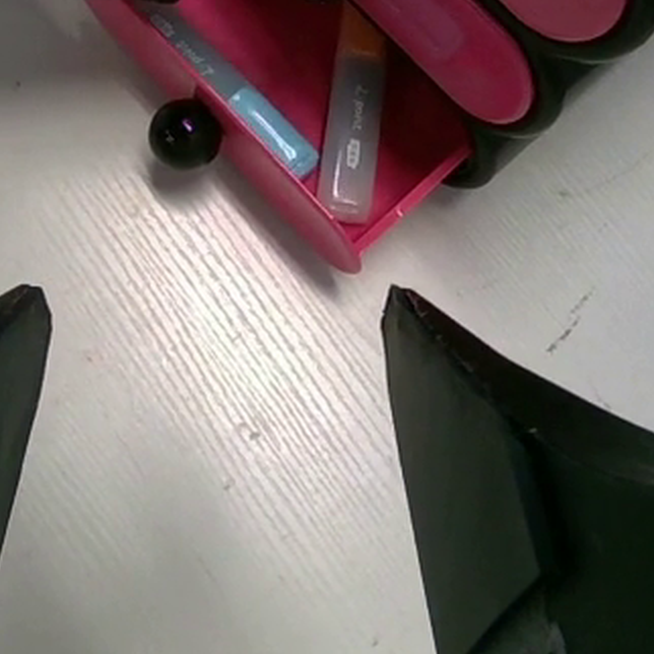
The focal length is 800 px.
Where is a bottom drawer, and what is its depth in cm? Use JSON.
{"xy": [277, 35], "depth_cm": 36.9}
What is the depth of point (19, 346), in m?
0.132
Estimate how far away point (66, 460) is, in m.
0.316
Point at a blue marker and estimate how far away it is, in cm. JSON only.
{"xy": [254, 110], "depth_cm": 34.0}
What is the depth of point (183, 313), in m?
0.338
